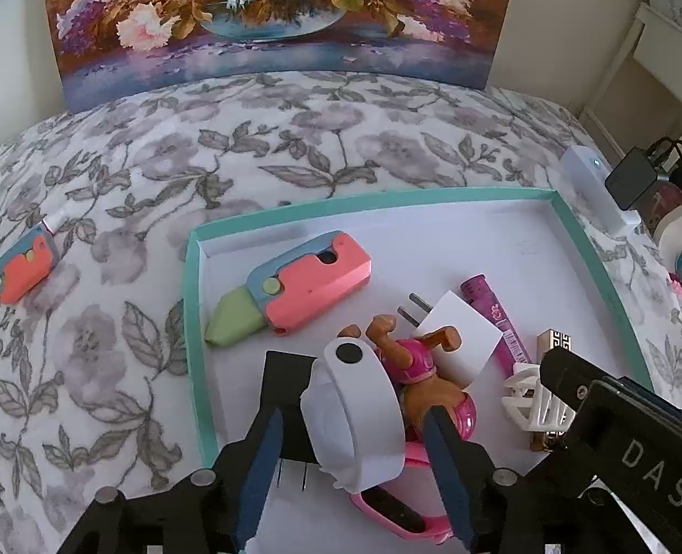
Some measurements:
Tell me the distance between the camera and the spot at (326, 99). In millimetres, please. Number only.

327

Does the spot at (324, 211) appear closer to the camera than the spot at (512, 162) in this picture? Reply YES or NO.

YES

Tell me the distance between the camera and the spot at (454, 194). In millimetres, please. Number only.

229

